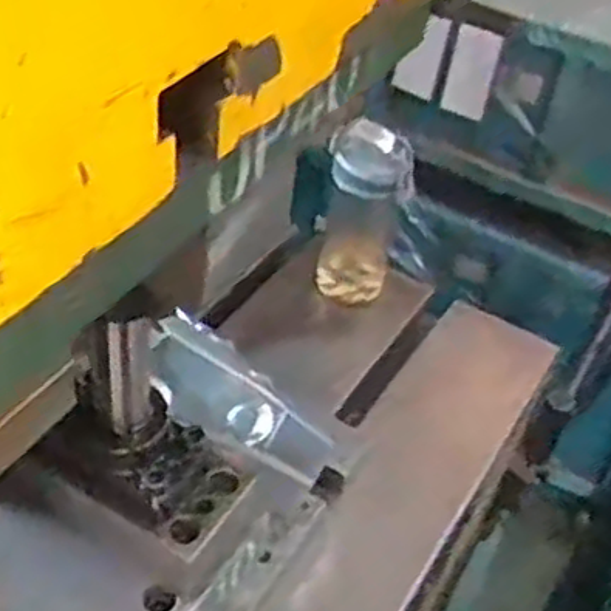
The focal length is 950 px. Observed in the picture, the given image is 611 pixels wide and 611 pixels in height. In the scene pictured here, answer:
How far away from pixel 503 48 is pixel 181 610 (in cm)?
137.1

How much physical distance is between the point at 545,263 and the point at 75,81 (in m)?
1.72

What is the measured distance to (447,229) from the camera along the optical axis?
1944mm

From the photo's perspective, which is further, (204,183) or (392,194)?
(392,194)

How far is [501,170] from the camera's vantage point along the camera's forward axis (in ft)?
6.07

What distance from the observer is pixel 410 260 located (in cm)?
198.3

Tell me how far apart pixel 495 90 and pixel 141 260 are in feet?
5.08

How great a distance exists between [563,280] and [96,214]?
1.70 meters

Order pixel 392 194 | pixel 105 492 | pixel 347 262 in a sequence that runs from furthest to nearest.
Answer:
pixel 347 262
pixel 392 194
pixel 105 492

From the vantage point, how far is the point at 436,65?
176.3 centimetres

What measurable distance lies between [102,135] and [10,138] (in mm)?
36

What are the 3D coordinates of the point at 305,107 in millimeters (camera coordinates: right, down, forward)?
(0, -82, 388)

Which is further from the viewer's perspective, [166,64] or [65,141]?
[166,64]

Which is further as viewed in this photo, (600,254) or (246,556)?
(600,254)

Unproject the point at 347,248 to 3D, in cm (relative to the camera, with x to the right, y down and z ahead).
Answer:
(4.3, -5.9, 98.1)

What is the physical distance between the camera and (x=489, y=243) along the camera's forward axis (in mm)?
1927

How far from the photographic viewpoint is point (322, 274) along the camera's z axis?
37.44 inches

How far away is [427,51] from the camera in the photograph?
5.673ft

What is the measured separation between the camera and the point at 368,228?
90.0 cm

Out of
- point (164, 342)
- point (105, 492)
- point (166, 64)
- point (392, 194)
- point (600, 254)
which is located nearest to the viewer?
point (166, 64)

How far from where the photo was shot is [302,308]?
36.60 inches

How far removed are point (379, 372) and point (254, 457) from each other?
20.1 centimetres

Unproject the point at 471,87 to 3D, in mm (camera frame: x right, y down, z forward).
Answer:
(311, -410, 1788)
